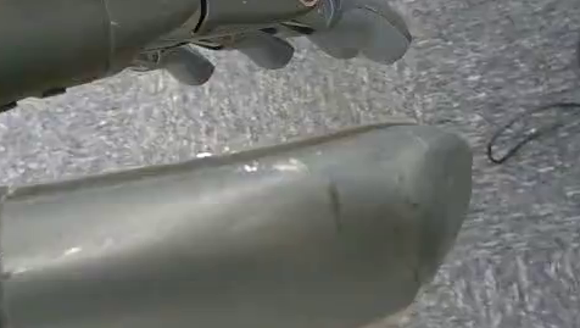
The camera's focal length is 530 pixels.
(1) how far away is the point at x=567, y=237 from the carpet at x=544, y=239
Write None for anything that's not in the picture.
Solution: Straight line: 21 mm.
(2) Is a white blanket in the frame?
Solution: no
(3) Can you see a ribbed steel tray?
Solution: no
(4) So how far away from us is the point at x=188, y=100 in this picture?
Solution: It's 753 mm away.
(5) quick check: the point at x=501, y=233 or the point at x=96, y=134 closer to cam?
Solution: The point at x=501, y=233, it seems.
